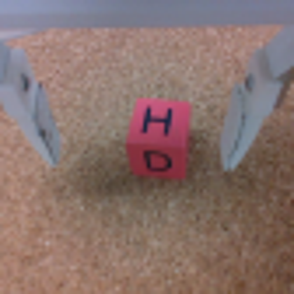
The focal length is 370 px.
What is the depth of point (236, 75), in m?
0.29
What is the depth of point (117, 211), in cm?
22.5
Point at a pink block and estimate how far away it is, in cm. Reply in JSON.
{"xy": [176, 138], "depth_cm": 20.5}
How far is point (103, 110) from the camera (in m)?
0.28
